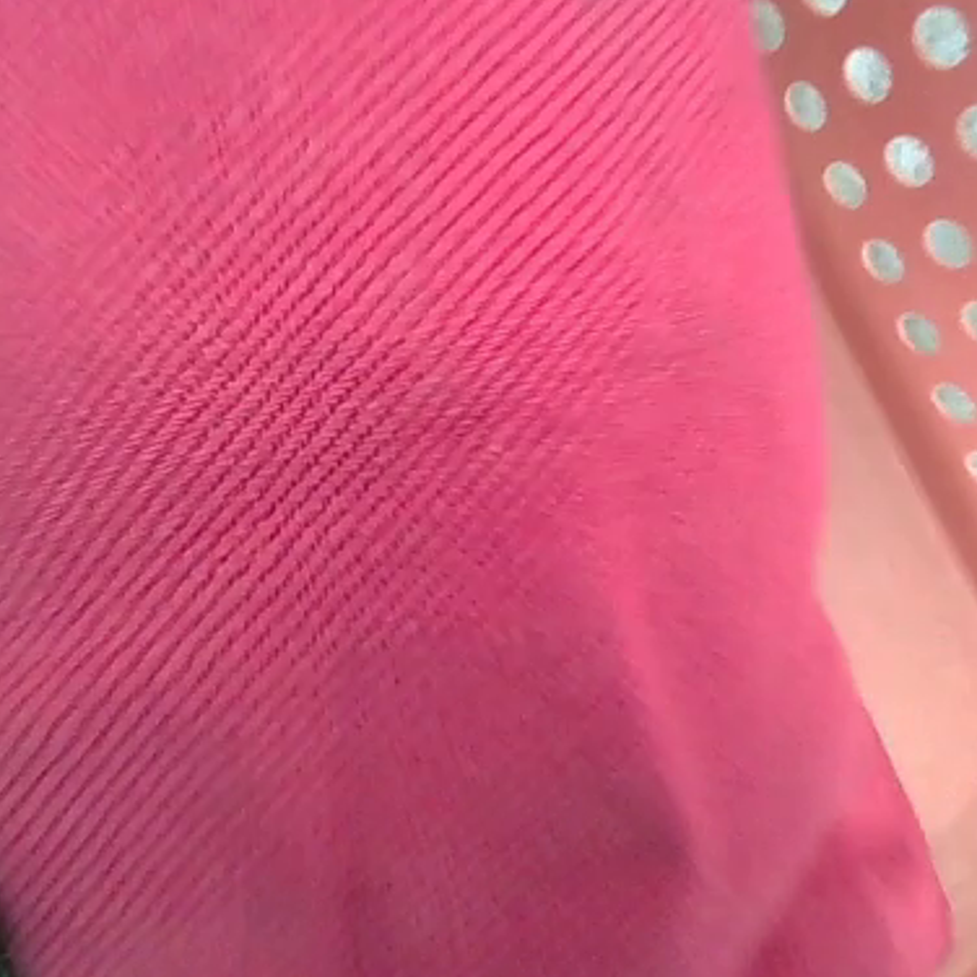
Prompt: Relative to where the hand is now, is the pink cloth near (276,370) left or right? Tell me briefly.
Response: The lateral correction needed for the pink cloth near (276,370) is to the left.

